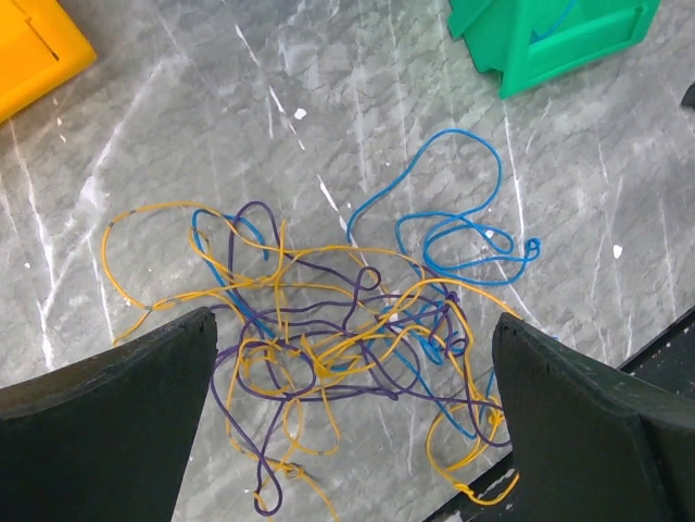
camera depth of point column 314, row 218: 279 millimeters.
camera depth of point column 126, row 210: 256 millimeters.
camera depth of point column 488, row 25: 276 millimeters.
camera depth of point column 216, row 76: 270 millimeters.
